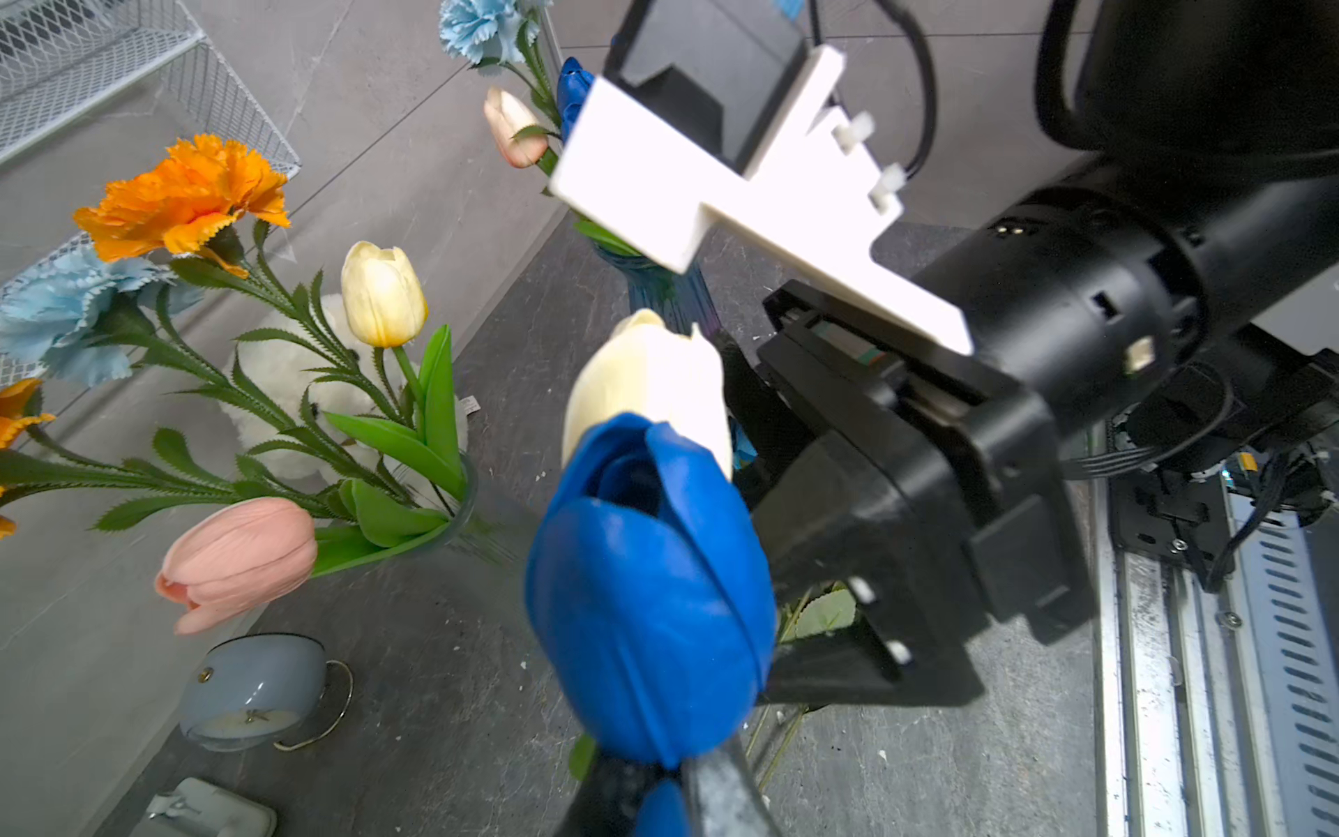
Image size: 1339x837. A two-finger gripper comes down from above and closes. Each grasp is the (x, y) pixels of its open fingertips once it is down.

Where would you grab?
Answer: [[216, 755], [275, 617]]

